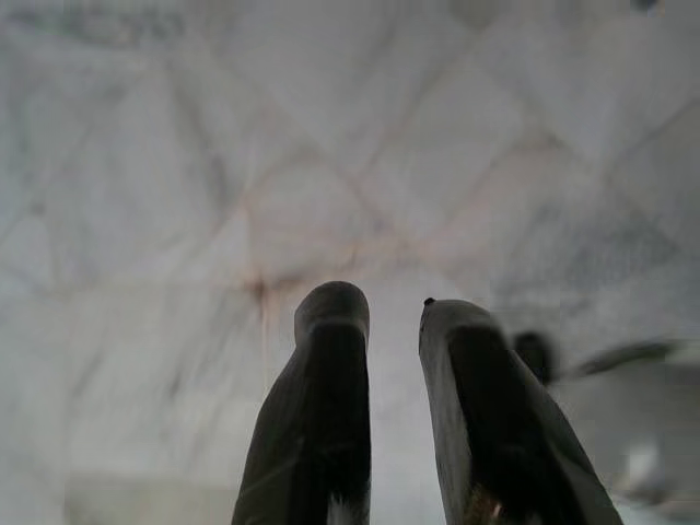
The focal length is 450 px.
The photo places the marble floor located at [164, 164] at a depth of 31.8 in.
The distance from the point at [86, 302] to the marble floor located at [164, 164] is 11.5 in.
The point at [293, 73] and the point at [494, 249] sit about 17.8 in from each other.
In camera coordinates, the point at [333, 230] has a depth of 27.7 in.
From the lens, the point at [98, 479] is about 31.7 in away.
